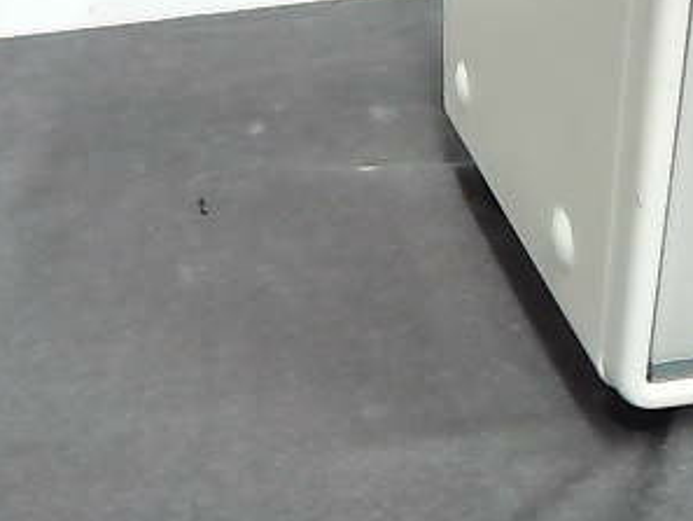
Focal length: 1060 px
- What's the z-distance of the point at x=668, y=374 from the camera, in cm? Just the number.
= 28.4
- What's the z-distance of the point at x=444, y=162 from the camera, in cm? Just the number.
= 47.7
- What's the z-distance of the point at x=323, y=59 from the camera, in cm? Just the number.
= 60.0
